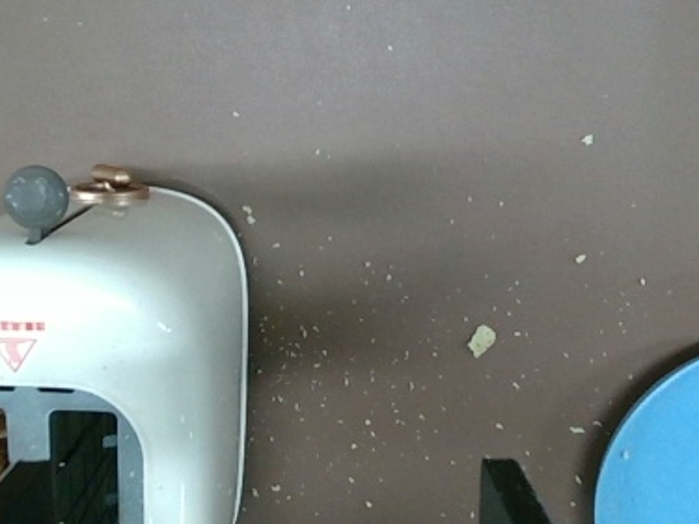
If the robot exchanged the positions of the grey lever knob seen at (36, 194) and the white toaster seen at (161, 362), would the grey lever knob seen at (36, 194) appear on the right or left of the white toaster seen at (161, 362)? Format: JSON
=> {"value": "right"}
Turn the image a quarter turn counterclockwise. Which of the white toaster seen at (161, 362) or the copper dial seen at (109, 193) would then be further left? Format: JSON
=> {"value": "the copper dial"}
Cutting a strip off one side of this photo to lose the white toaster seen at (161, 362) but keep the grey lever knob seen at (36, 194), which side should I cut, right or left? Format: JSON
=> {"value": "right"}
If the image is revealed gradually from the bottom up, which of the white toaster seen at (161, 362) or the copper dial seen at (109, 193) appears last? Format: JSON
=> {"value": "the copper dial"}
